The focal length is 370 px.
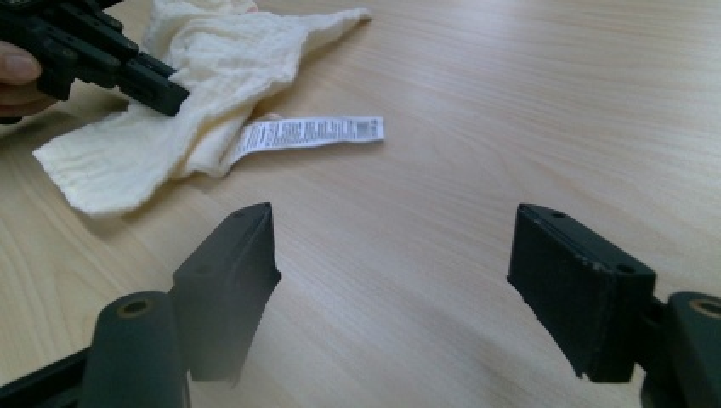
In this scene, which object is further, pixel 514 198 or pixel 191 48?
pixel 191 48

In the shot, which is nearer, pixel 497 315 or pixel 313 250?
pixel 497 315

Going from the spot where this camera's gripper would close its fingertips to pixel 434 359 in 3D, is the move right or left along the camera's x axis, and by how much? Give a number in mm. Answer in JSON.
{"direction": "right", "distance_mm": 18}

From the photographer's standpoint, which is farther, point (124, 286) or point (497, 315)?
point (124, 286)

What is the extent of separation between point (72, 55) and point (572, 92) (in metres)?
0.29

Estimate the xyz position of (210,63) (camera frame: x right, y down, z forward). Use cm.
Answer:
(-10.1, -9.6, 25.0)

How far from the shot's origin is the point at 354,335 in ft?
0.47

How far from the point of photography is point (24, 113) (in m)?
0.26

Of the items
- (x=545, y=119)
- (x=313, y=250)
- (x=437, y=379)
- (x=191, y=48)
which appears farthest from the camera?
(x=191, y=48)

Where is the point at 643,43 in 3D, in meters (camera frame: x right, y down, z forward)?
(0.181, -0.103, 0.233)

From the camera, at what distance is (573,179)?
0.17m

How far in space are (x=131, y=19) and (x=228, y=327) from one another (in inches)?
19.21

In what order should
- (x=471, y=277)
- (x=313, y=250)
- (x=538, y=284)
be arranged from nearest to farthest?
(x=538, y=284) → (x=471, y=277) → (x=313, y=250)

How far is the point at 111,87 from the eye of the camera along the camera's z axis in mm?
235

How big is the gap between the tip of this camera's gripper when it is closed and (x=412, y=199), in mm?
72

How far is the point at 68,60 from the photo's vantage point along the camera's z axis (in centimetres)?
21.6

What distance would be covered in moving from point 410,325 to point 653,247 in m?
0.10

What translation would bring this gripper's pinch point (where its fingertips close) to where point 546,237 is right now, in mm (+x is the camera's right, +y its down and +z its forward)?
(34, -1, -29)

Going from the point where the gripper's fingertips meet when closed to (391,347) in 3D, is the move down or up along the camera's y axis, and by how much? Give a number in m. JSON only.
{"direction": "down", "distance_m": 0.045}

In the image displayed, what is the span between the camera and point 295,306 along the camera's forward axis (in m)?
0.15

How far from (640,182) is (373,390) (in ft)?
0.49

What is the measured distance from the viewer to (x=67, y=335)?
6.41 inches

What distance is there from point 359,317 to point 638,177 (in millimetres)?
142

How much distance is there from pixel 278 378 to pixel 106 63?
0.21 m

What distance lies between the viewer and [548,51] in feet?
0.80

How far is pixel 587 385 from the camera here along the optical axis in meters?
0.12

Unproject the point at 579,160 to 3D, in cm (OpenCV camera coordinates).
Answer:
(10.8, -2.2, 18.0)
